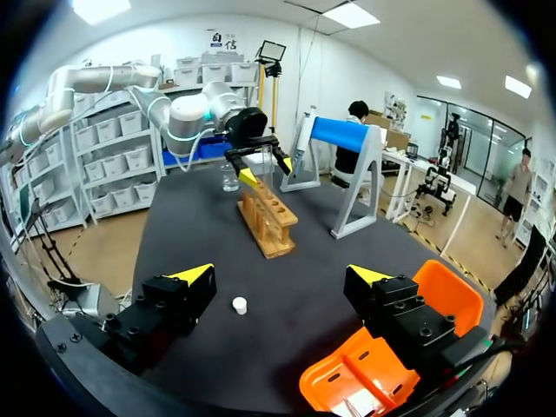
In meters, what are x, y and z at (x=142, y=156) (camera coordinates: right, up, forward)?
(-1.491, 0.495, 1.511)

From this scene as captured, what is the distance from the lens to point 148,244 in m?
0.368

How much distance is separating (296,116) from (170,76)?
198.7 cm

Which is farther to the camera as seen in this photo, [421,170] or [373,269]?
[421,170]

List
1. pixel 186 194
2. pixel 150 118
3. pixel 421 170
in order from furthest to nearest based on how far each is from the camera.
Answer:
pixel 421 170 → pixel 186 194 → pixel 150 118

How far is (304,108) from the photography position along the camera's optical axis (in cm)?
267.8

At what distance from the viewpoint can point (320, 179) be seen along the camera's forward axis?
9.536 ft

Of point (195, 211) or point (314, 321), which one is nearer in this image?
point (314, 321)

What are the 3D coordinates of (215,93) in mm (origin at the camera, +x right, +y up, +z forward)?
(-183, 305, 421)

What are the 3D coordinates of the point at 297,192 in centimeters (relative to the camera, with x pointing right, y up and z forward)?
(5.7, 3.8, 65.5)

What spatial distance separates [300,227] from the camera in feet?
1.550

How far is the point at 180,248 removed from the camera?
1.233 feet

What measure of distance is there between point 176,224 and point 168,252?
0.376 feet

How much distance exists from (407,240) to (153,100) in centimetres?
92.0

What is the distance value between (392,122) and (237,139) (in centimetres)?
483.6

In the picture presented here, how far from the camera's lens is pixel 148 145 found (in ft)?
5.235

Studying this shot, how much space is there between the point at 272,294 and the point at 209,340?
137 millimetres

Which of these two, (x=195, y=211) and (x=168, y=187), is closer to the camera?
(x=195, y=211)

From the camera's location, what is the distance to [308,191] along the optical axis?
66.3 centimetres

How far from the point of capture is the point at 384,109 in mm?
3449

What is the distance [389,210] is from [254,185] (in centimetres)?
196.1

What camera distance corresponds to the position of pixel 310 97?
263.7cm

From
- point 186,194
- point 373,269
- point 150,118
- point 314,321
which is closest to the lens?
point 314,321
